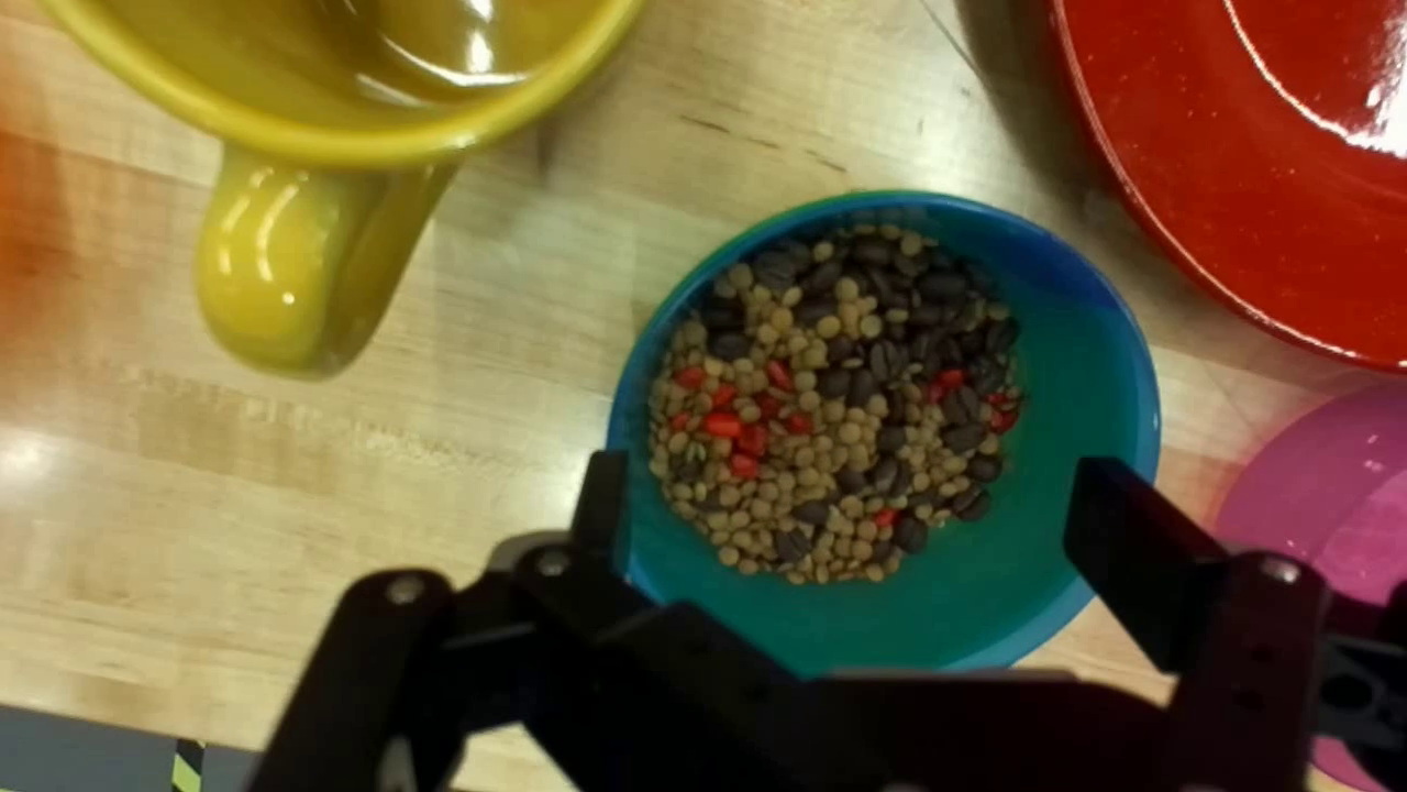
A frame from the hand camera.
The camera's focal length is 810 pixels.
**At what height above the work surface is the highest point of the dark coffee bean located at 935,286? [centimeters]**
Roughly 2.3 cm.

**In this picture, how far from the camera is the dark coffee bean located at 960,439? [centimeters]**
Roughly 21.2 cm.

